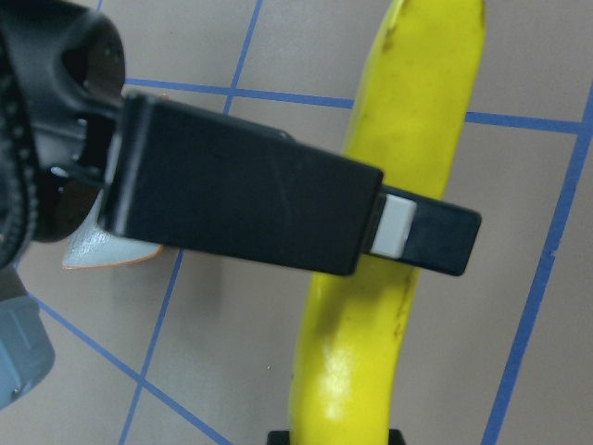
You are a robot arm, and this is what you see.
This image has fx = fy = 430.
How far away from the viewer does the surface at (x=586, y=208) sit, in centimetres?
33.2 centimeters.
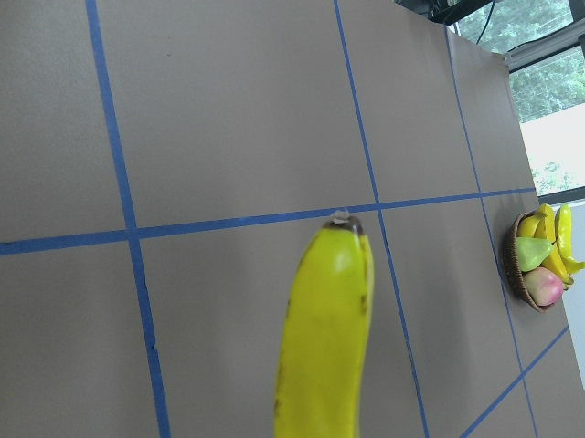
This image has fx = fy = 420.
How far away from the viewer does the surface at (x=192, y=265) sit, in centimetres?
42.1 centimeters.
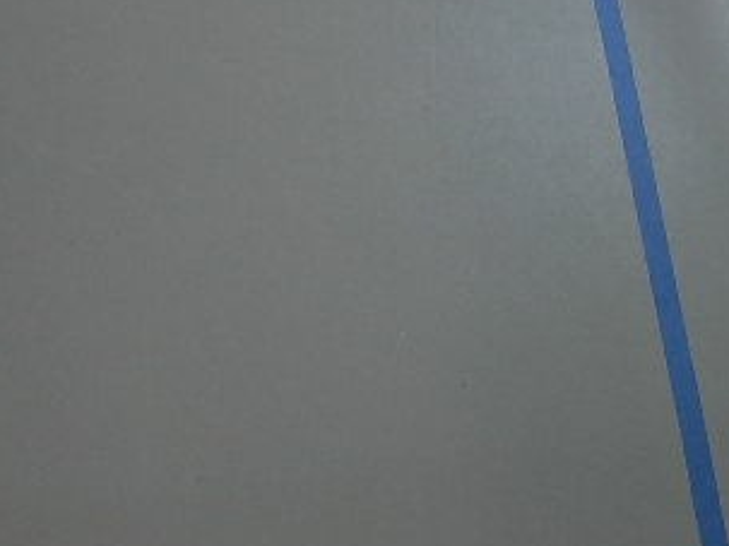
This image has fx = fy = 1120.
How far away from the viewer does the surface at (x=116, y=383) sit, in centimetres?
33.5 centimeters.
